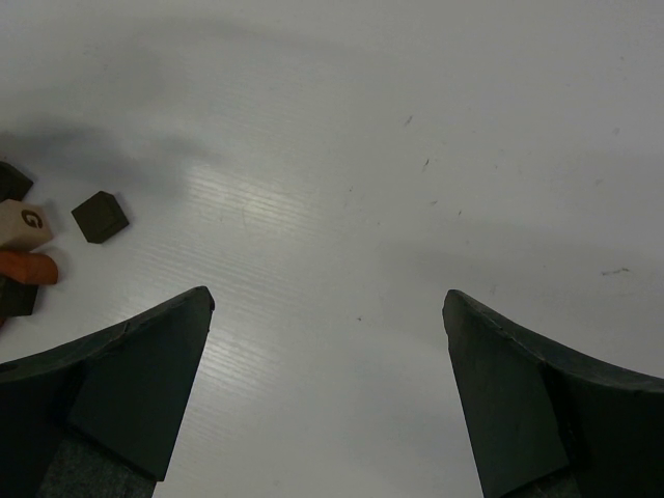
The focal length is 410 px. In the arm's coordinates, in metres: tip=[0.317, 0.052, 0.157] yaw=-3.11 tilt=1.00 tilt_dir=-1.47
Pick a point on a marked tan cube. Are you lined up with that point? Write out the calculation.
Marked tan cube: pixel (24, 225)
Spot straight below the gripper: (357, 296)
Error right in the picture ≈ -0.246 m
Error up in the picture ≈ 0.052 m
Picture right, in the arm's axes = (cos(yaw), sin(yaw)) = (cos(-3.11), sin(-3.11)) = (-1.000, -0.032)
Picture up, in the arm's axes = (-sin(yaw), cos(yaw)) = (0.032, -1.000)
Move = error right × picture right + error up × picture up = -0.246 × (-1.000, -0.032) + 0.052 × (0.032, -1.000) = (0.248, -0.044) m
Target = tip + move = (0.317, 0.052) + (0.248, -0.044) = (0.565, 0.008) m
Distance to move = √(0.248² + (-0.044)²) = 0.252 m
Lined up (within 0.02 m)? 0.252 ≥ 0.02, so no
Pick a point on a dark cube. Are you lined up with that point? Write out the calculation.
Dark cube: pixel (100, 217)
Spot straight below the gripper: (357, 296)
Error right in the picture ≈ -0.192 m
Error up in the picture ≈ 0.059 m
Picture right, in the arm's axes = (cos(yaw), sin(yaw)) = (cos(-3.11), sin(-3.11)) = (-1.000, -0.032)
Picture up, in the arm's axes = (-sin(yaw), cos(yaw)) = (0.032, -1.000)
Move = error right × picture right + error up × picture up = -0.192 × (-1.000, -0.032) + 0.059 × (0.032, -1.000) = (0.194, -0.053) m
Target = tip + move = (0.317, 0.052) + (0.194, -0.053) = (0.511, -0.001) m
Distance to move = √(0.194² + (-0.053)²) = 0.201 m
Lined up (within 0.02 m)? 0.201 ≥ 0.02, so no
